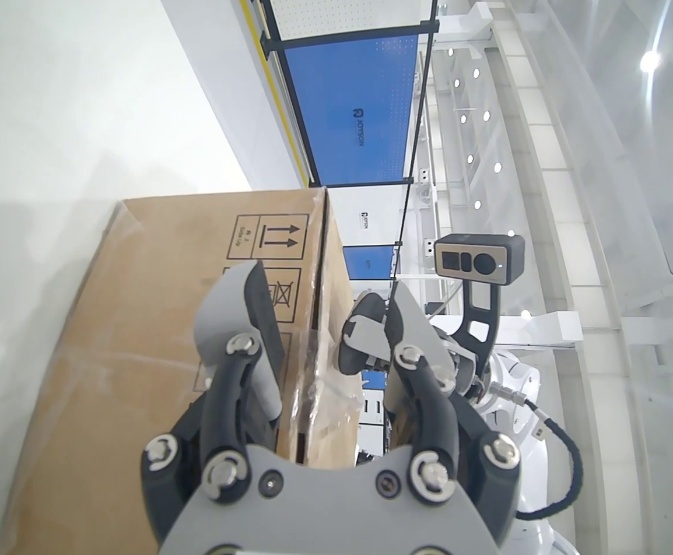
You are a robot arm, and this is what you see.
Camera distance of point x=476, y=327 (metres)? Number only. 0.27
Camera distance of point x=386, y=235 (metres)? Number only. 3.98
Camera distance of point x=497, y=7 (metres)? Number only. 7.36
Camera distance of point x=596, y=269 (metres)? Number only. 5.91
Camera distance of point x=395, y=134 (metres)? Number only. 2.52
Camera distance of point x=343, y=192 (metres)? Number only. 3.24
